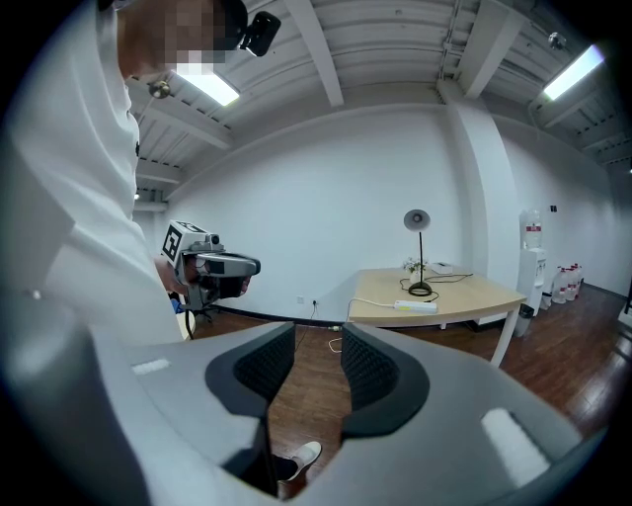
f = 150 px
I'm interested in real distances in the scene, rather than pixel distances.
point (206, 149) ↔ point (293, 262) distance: 2.79 meters
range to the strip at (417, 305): 0.59 meters
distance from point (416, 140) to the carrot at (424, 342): No carrot in this image
